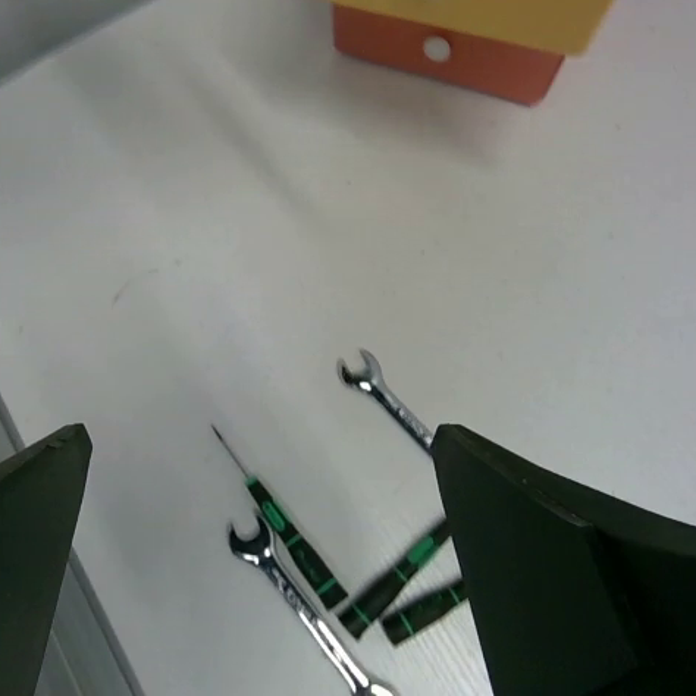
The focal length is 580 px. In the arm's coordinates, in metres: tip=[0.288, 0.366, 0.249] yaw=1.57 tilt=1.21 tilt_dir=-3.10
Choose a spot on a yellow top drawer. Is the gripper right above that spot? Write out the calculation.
Yellow top drawer: at (555, 21)
Where the gripper would land: (304, 517)
Offset right in the image ~ 0.147 m
Offset up in the image ~ 0.234 m
Image right, in the arm's axes = (cos(yaw), sin(yaw)) = (cos(1.57), sin(1.57)) = (0.001, 1.000)
Image up, in the arm's axes = (-sin(yaw), cos(yaw)) = (-1.000, 0.001)
Move = offset right * image right + offset up * image up = 0.147 * (0.001, 1.000) + 0.234 * (-1.000, 0.001) = (-0.234, 0.147) m
New position = tip + move = (0.288, 0.366) + (-0.234, 0.147) = (0.054, 0.513) m
Length of the move = sqrt((-0.234)**2 + 0.147**2) = 0.276 m
Lined up (within 0.02 m)? 0.276 >= 0.02, so no
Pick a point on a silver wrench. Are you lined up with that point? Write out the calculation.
Silver wrench: at (254, 549)
Where the gripper would land: (304, 517)
Offset right in the image ~ -0.033 m
Offset up in the image ~ -0.021 m
Image right, in the arm's axes = (cos(yaw), sin(yaw)) = (cos(1.57), sin(1.57)) = (0.001, 1.000)
Image up, in the arm's axes = (-sin(yaw), cos(yaw)) = (-1.000, 0.001)
Move = offset right * image right + offset up * image up = -0.033 * (0.001, 1.000) + (-0.021) * (-1.000, 0.001) = (0.021, -0.033) m
New position = tip + move = (0.288, 0.366) + (0.021, -0.033) = (0.309, 0.333) m
Length of the move = sqrt(0.021**2 + (-0.033)**2) = 0.039 m
Lined up (within 0.02 m)? 0.039 >= 0.02, so no
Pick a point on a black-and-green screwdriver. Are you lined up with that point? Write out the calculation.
Black-and-green screwdriver: at (310, 564)
Where the gripper would land: (304, 517)
Offset right in the image ~ 0.003 m
Offset up in the image ~ -0.030 m
Image right, in the arm's axes = (cos(yaw), sin(yaw)) = (cos(1.57), sin(1.57)) = (0.001, 1.000)
Image up, in the arm's axes = (-sin(yaw), cos(yaw)) = (-1.000, 0.001)
Move = offset right * image right + offset up * image up = 0.003 * (0.001, 1.000) + (-0.030) * (-1.000, 0.001) = (0.030, 0.003) m
New position = tip + move = (0.288, 0.366) + (0.030, 0.003) = (0.318, 0.369) m
Length of the move = sqrt(0.030**2 + 0.003**2) = 0.030 m
Lined up (within 0.02 m)? 0.030 >= 0.02, so no
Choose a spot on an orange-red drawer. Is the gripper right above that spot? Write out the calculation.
Orange-red drawer: at (516, 72)
Where the gripper would land: (304, 517)
Offset right in the image ~ 0.180 m
Offset up in the image ~ 0.330 m
Image right, in the arm's axes = (cos(yaw), sin(yaw)) = (cos(1.57), sin(1.57)) = (0.001, 1.000)
Image up, in the arm's axes = (-sin(yaw), cos(yaw)) = (-1.000, 0.001)
Move = offset right * image right + offset up * image up = 0.180 * (0.001, 1.000) + 0.330 * (-1.000, 0.001) = (-0.330, 0.180) m
New position = tip + move = (0.288, 0.366) + (-0.330, 0.180) = (-0.042, 0.546) m
Length of the move = sqrt((-0.330)**2 + 0.180**2) = 0.376 m
Lined up (within 0.02 m)? 0.376 >= 0.02, so no
